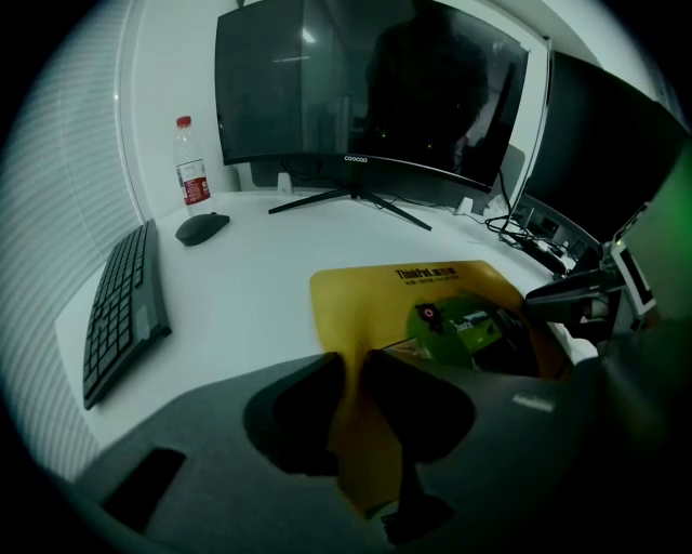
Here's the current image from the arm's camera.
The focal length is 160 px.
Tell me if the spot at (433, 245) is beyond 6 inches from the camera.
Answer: Yes
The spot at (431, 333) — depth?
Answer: 5.1 inches
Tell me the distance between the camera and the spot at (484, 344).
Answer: 4.8 inches
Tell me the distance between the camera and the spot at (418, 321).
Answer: 5.5 inches
